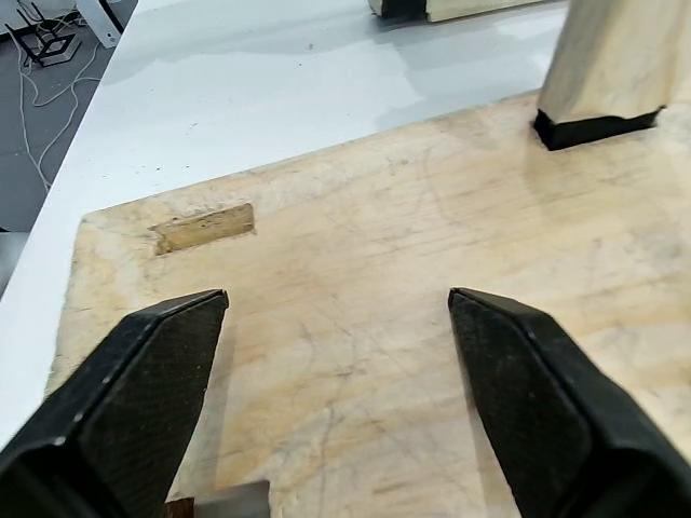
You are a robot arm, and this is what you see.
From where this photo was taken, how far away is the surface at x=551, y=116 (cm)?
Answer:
12.2 cm
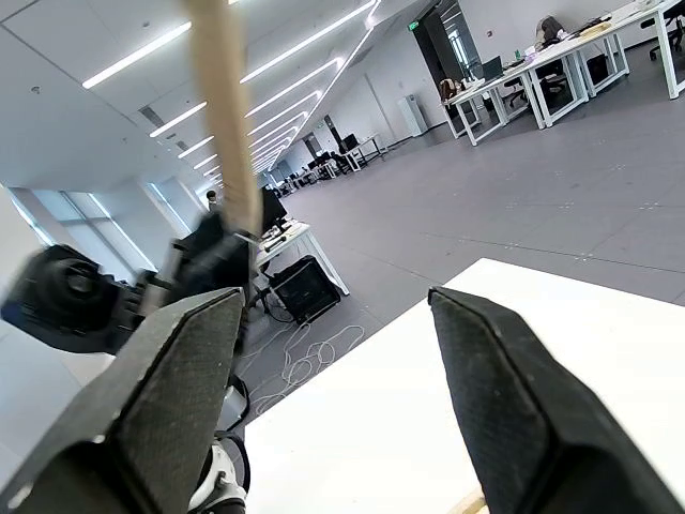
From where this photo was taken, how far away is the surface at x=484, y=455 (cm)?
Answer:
7.0 cm
